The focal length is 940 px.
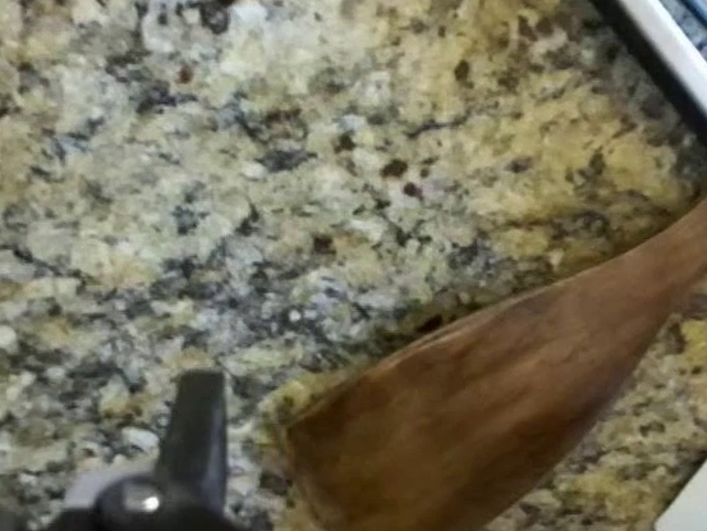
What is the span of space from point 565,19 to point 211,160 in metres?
0.109

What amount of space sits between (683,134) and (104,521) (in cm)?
23.5

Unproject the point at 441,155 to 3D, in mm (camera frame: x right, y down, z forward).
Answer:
(26, -33, 283)

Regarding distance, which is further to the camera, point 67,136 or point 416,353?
point 416,353

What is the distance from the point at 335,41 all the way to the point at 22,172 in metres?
0.097

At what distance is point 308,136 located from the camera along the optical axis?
0.275 m

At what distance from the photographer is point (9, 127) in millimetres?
262

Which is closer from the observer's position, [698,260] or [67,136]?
[67,136]

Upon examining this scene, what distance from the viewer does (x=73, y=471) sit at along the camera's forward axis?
0.300 metres

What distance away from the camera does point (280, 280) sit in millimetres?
288

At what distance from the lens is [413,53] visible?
10.70 inches

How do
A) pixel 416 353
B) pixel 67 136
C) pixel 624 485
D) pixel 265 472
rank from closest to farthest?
pixel 67 136 → pixel 416 353 → pixel 265 472 → pixel 624 485

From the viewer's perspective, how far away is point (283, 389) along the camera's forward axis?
0.300 m

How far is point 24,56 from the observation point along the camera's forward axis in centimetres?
25.7

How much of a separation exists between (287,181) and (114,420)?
0.314ft

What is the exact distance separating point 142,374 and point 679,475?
189 millimetres

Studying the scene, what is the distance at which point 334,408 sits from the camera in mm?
294

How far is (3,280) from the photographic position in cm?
27.6

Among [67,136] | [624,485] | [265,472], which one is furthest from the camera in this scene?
[624,485]

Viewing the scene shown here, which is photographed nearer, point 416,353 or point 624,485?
point 416,353

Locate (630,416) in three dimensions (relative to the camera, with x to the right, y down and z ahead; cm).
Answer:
(9.4, 5.1, 32.2)

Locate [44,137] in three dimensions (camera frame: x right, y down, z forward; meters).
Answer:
(-0.088, -0.036, 0.264)

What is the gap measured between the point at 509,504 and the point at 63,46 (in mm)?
200
